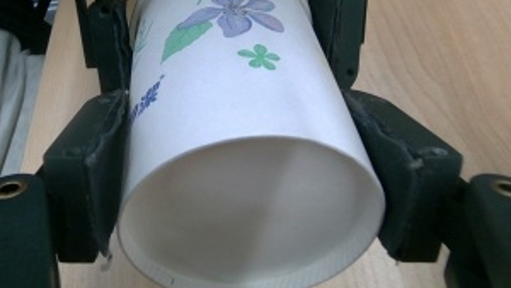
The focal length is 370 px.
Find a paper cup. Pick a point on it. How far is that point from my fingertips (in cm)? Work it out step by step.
Where the fingertips would meet: pixel (233, 118), depth ≈ 11.2 cm
Paper cup: pixel (252, 208), depth ≈ 7.2 cm
Ahead = object depth - fingertip depth = 7.2 - 11.2 = -4.0 cm
Right of the fingertips ≈ 0.1 cm
Down from the fingertips ≈ 1.5 cm
Distance = √(ahead² + right² + down²) = √((-4.0)² + 0.1² + 1.5²) = 4.3 cm
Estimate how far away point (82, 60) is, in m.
0.266
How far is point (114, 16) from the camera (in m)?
0.115
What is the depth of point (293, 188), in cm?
7.0
